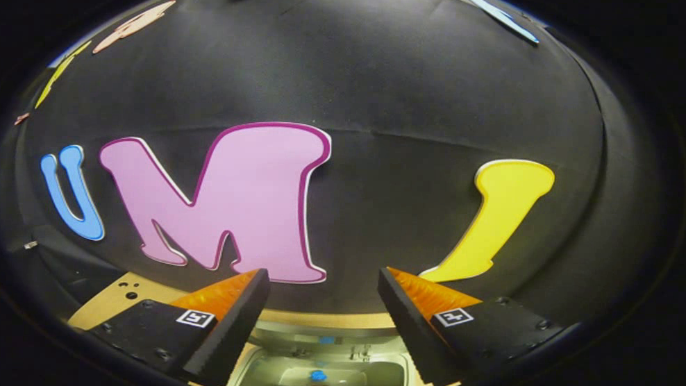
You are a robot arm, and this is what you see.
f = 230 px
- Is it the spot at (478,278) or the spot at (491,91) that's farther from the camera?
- The farther one is the spot at (478,278).
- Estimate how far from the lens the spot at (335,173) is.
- I'd say 0.236 m.
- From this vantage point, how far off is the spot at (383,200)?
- Around 0.257 m.
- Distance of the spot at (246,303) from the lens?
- Roughly 0.095 m.
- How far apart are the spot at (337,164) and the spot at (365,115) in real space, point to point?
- 0.066 m
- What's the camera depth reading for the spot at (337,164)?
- Depth: 0.231 m.
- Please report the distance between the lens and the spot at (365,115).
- About 0.208 m.
